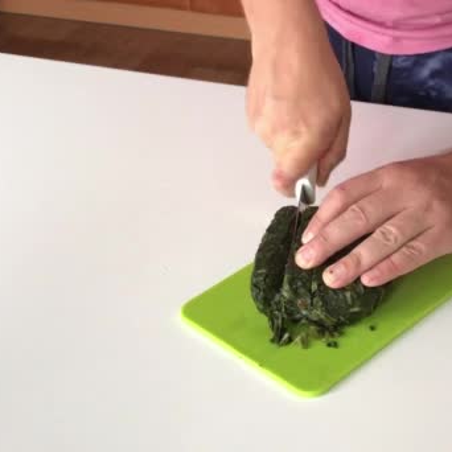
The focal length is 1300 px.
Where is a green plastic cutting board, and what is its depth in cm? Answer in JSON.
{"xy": [356, 341], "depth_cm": 105.3}
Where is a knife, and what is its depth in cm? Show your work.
Pixel: (303, 198)
Edge pixels: (291, 247), (313, 164)
Span in the image = sqrt((313 - 291)^2 + (247 - 164)^2) = 86 px
Actual span ≈ 7.6 cm
Distance from the camera = focal length * actual span / span in the image = 1300 * 7.6 / 86 = 114.9 cm
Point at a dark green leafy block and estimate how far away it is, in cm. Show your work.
Pixel: (304, 288)
Edge pixels: (262, 237), (340, 332)
Span in the image = sqrt((340 - 262)^2 + (332 - 237)^2) = 123 px
Actual span ≈ 10.1 cm
Distance from the camera = focal length * actual span / span in the image = 1300 * 10.1 / 123 = 106.7 cm
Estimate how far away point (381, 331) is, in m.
1.06
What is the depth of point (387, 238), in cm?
108.2
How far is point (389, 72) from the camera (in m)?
1.42
